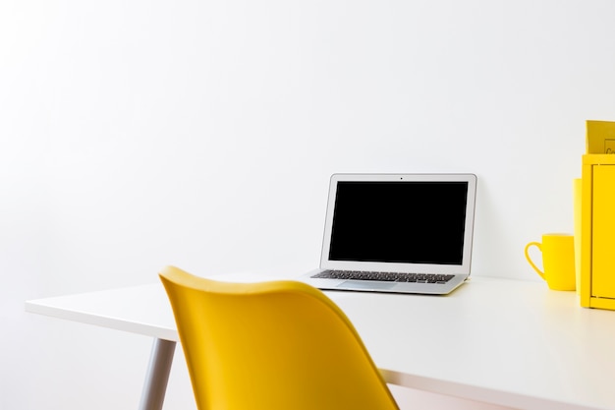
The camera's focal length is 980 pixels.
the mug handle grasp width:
3 centimetres
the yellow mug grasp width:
11 centimetres
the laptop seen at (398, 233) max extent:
37 centimetres
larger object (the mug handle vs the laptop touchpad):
the laptop touchpad
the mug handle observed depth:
192 centimetres
